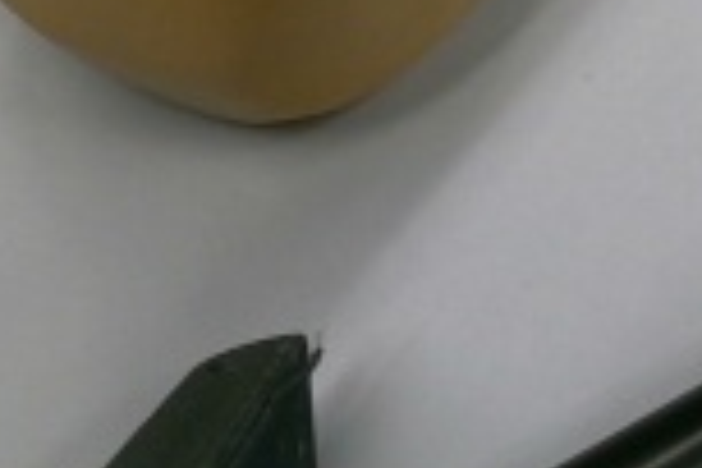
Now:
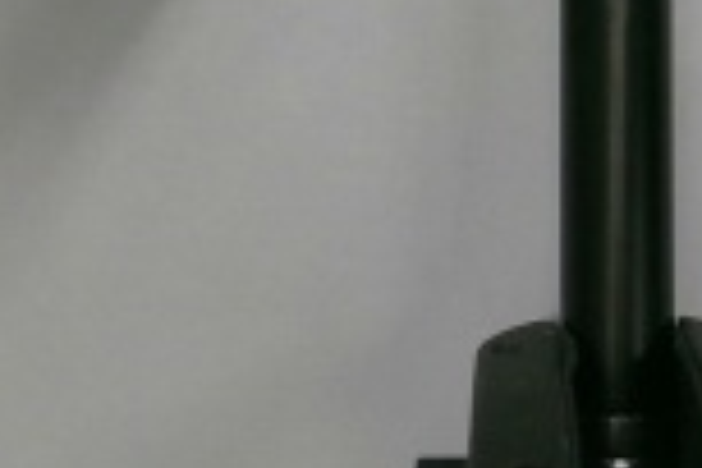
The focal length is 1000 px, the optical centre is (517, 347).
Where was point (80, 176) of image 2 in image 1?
hidden
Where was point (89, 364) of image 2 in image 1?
out of view
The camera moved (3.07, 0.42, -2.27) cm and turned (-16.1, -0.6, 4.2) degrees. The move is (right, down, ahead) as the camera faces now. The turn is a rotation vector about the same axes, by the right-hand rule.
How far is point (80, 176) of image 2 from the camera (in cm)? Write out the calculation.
In image 1: hidden, so can't triangulate
Depth by eye ~ 13.0 cm
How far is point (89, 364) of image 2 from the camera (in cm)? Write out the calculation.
In image 1: out of view, so can't triangulate
Depth by eye ~ 12.9 cm
